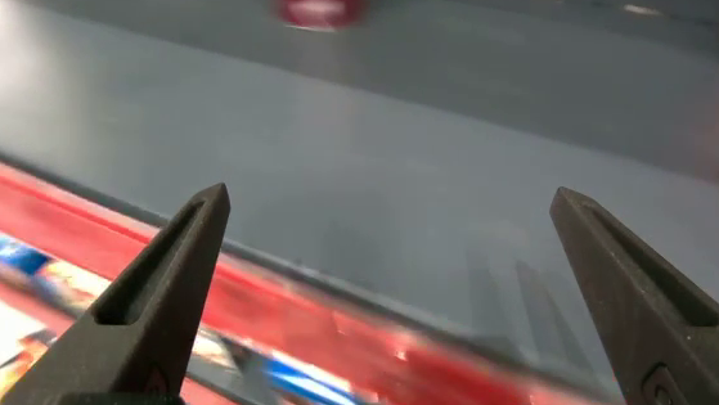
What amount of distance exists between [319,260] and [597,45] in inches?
9.58

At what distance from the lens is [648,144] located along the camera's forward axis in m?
0.218

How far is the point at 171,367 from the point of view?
8.2cm

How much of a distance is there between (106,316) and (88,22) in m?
0.319

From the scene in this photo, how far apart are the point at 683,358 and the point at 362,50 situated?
0.816ft

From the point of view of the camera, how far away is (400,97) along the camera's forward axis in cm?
24.5

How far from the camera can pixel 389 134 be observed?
22.5 centimetres

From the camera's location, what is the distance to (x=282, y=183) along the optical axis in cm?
20.4

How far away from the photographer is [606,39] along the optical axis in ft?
0.938

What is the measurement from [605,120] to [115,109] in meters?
0.277

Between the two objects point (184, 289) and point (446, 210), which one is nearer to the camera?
point (184, 289)

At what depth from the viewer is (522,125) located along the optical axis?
229mm

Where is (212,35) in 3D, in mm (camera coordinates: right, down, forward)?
(-102, -116, 294)

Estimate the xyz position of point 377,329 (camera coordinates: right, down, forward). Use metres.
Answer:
(0.007, 0.050, 0.164)

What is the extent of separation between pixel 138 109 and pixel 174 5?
0.128 metres

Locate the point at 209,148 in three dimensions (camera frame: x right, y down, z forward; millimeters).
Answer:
(-79, -28, 221)

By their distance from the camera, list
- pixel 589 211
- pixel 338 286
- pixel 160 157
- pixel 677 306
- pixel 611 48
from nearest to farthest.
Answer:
1. pixel 677 306
2. pixel 589 211
3. pixel 338 286
4. pixel 160 157
5. pixel 611 48

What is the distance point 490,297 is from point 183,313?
0.389ft

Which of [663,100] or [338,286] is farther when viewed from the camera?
[663,100]

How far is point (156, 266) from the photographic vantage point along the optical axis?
89 mm

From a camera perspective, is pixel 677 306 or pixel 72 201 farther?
pixel 72 201

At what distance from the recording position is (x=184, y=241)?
9.5 cm

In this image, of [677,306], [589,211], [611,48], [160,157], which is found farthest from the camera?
[611,48]
